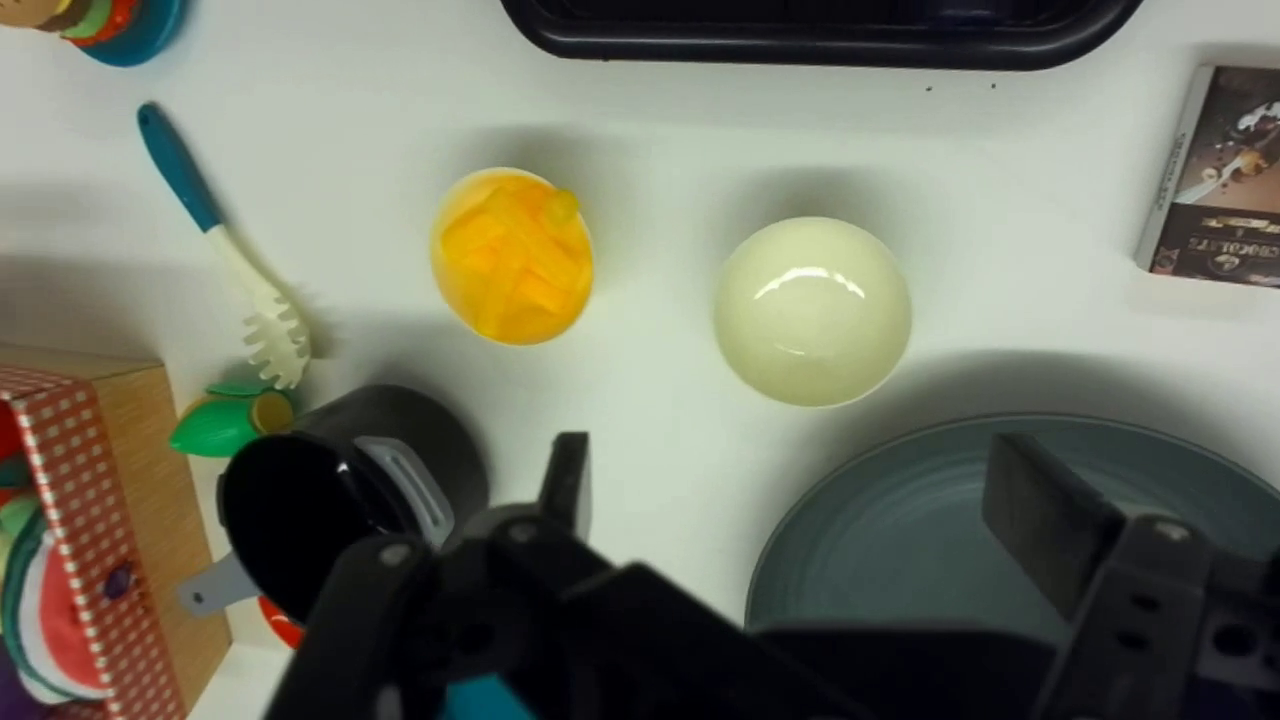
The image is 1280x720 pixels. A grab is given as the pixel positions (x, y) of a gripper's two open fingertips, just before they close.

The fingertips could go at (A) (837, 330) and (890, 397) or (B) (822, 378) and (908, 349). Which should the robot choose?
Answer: A

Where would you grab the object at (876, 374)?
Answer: [[695, 285], [768, 300]]

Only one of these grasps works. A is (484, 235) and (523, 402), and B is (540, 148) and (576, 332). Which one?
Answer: B

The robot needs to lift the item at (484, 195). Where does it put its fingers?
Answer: [[485, 163], [579, 328]]

